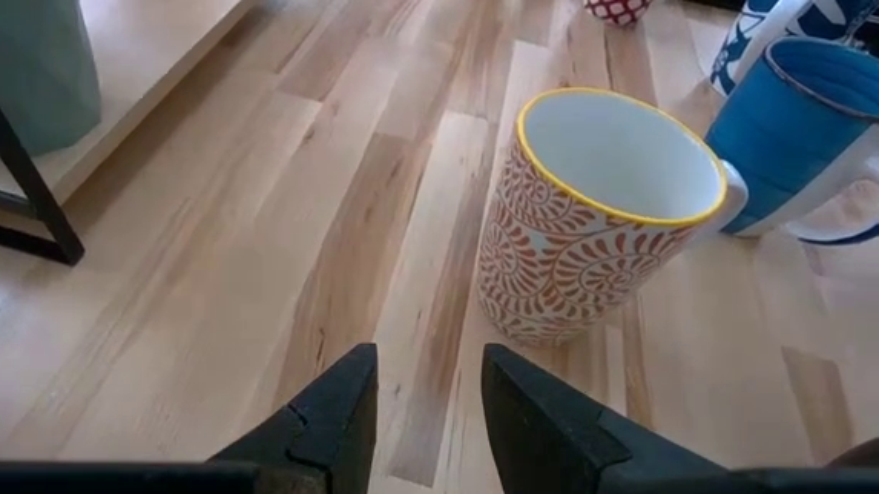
Question: So in this shot, is the teal mug at 22,36 right or left of the orange-patterned mug at 618,186? Format: JSON
Answer: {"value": "left"}

Question: Which way, right or left, should the blue mug at 795,131 be shifted to be centred horizontally in the image? Format: JSON
Answer: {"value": "left"}

Question: Would a finger opening of 20 centimetres be wide enough for the orange-patterned mug at 618,186? Format: JSON
Answer: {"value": true}

Question: On the screen, which way vertically is the orange-patterned mug at 618,186 from the teal mug at 22,36? Up or down? Format: JSON
Answer: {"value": "down"}

Question: Which direction on screen, down or up, brings the teal mug at 22,36 to the blue mug at 795,131? Format: JSON
Answer: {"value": "down"}

